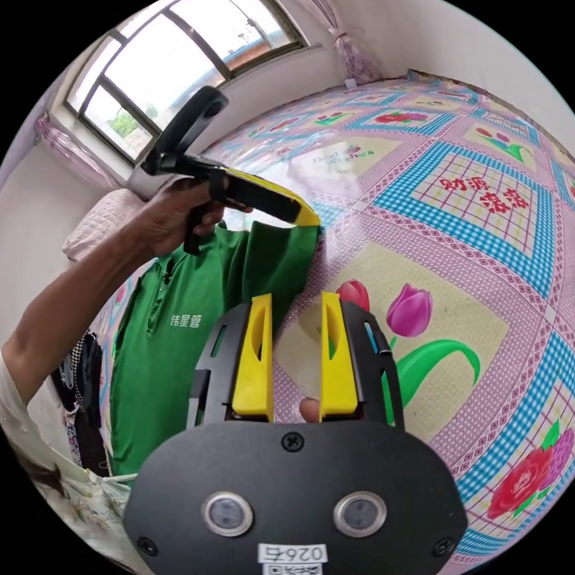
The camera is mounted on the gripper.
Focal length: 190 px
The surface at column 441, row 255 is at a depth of 7 inches.
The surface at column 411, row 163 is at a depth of 10 inches.
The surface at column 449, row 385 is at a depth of 5 inches.
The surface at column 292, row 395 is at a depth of 8 inches.
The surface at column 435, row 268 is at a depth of 7 inches.
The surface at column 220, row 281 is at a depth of 13 inches.
